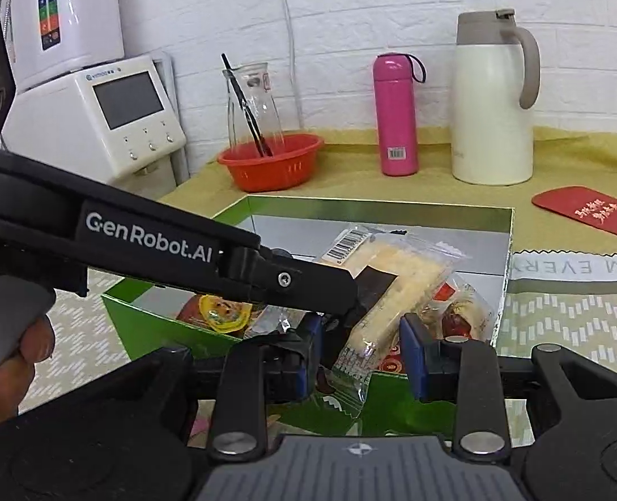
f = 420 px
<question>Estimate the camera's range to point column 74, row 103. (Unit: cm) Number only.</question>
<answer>67.4</answer>
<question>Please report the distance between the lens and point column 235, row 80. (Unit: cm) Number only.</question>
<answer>63.6</answer>
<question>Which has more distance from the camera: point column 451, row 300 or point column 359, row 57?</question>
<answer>point column 359, row 57</answer>
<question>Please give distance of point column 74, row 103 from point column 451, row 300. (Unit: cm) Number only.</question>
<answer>73.7</answer>
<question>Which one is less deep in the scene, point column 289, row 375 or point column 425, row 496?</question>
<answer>point column 425, row 496</answer>
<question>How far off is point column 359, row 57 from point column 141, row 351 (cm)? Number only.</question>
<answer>59.9</answer>
